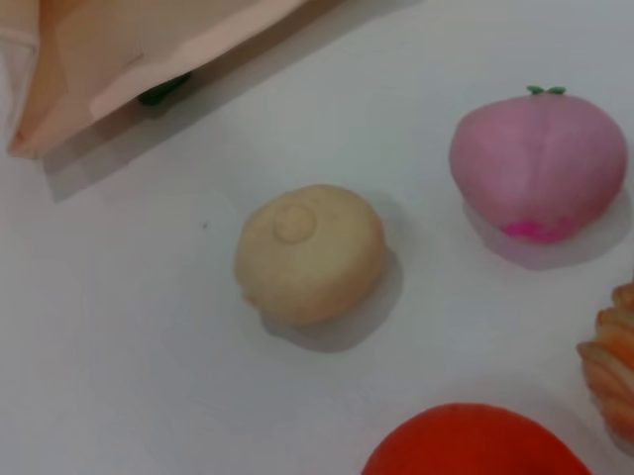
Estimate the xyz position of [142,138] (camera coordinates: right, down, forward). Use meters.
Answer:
(-0.106, -0.059, 0.351)

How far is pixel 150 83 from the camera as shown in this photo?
1.089 feet

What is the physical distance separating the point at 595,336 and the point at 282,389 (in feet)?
0.396

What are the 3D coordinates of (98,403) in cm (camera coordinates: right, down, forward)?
(-9.8, 7.2, 26.3)

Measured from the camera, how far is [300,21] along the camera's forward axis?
1.238ft

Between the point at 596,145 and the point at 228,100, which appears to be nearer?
the point at 596,145

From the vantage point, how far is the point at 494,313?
24.6 centimetres

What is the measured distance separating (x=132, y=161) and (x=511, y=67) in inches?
8.41

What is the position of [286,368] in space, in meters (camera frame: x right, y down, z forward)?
(-0.016, 0.055, 0.252)

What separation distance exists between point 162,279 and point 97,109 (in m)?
0.106

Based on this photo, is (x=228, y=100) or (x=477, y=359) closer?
(x=477, y=359)

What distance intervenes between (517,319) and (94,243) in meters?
0.212

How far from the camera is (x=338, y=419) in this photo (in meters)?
0.236

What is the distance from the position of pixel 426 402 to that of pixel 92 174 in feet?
0.745

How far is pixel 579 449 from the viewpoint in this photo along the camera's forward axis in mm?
212

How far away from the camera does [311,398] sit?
0.797ft

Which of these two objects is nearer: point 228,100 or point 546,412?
point 546,412

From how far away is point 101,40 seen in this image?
35.1cm

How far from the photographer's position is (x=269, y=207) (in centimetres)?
24.6

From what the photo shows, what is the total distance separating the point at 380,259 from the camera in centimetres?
24.0

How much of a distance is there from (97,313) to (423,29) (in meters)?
0.236
